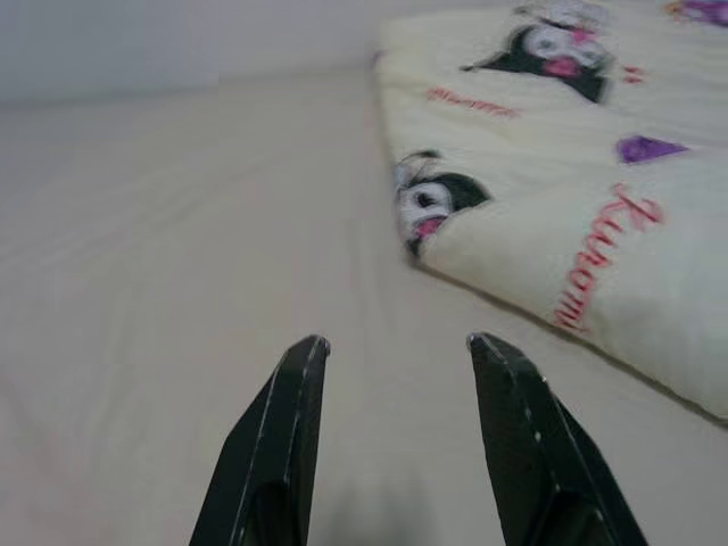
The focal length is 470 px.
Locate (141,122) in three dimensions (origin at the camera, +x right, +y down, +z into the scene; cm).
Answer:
(-39.9, -27.6, 82.8)

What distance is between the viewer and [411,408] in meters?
0.40

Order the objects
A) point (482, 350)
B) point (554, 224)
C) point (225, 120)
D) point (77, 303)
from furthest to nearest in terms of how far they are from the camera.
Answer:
point (225, 120) > point (77, 303) > point (554, 224) > point (482, 350)

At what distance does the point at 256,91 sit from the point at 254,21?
116mm

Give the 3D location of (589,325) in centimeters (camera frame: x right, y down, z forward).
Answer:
(19.7, 4.4, 39.8)

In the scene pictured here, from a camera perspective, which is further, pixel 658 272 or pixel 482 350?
pixel 658 272

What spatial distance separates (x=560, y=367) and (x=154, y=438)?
370 mm

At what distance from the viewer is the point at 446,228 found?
463 millimetres

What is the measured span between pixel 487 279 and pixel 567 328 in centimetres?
8.4

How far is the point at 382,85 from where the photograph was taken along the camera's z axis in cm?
75.3

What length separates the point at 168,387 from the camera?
445 mm

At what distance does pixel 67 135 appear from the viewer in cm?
82.5

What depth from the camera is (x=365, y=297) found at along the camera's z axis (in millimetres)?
491

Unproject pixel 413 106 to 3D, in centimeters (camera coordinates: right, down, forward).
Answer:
(7.3, -24.6, 66.8)

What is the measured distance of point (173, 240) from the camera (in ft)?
1.96

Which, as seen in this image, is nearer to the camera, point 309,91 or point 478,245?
point 478,245

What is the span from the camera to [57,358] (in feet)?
1.58

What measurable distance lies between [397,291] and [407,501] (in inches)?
8.19

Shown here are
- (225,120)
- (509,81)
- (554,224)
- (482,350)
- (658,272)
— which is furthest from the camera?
(225,120)

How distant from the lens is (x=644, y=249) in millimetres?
374

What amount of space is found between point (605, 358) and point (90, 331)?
1.725ft

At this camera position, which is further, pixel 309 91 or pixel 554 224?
pixel 309 91

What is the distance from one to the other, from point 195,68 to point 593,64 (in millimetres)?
676
